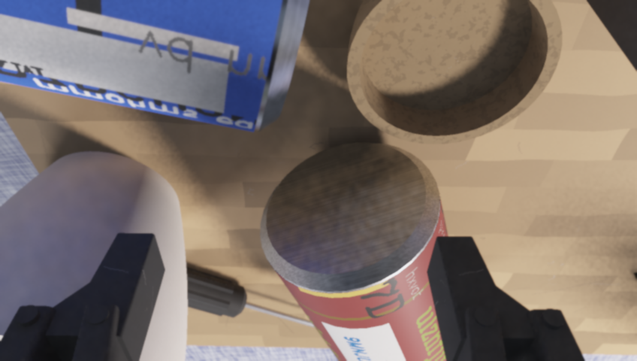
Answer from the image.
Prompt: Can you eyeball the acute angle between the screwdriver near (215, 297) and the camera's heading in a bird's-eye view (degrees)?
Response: 60°.

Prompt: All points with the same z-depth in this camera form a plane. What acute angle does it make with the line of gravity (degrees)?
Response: 42°.

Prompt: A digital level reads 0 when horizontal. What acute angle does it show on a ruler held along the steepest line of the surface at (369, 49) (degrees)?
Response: 0°.

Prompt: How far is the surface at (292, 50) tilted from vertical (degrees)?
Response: 44°.

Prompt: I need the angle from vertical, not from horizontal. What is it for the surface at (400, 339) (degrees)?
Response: 76°.

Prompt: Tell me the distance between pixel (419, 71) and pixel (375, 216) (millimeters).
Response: 51 mm.

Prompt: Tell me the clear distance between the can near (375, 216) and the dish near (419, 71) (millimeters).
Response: 7 mm.

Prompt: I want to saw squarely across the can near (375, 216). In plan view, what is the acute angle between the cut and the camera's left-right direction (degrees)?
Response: 19°.

